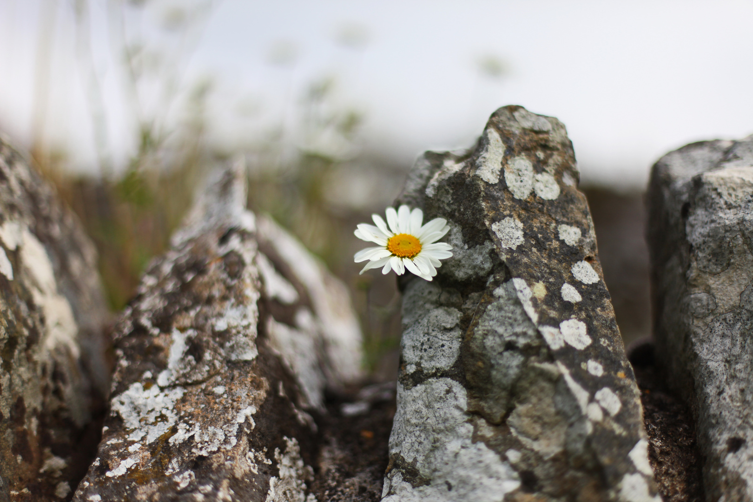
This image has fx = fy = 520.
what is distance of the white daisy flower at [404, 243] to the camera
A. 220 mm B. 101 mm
A
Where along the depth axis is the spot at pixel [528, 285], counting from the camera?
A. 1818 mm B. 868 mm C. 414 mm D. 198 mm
D
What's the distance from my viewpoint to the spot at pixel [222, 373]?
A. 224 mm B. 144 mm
A
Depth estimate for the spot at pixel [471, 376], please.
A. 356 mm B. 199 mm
B
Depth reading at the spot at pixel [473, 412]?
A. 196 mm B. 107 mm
A
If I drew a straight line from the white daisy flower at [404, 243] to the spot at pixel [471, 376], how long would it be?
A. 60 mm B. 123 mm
A
